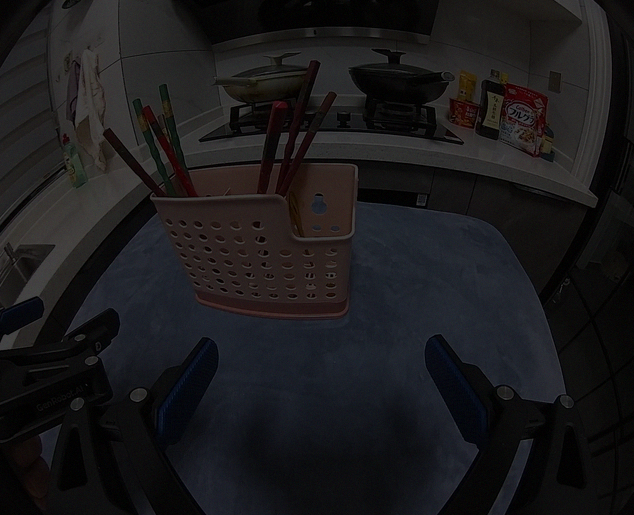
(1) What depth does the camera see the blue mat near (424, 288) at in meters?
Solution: Looks like 0.294 metres.
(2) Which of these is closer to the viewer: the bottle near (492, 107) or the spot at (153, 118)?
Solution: The closer one is the spot at (153, 118).
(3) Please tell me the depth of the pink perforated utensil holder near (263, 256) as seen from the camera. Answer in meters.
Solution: About 0.219 metres.
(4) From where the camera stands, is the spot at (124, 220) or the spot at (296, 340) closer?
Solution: The spot at (296, 340), by the look of it.
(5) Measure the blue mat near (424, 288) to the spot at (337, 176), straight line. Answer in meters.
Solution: That's roughly 0.173 metres.
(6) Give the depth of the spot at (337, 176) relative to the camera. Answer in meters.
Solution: I'd estimate 0.224 metres.
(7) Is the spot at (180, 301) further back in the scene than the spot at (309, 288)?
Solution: Yep.
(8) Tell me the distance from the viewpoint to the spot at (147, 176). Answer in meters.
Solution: Somewhere near 0.178 metres.
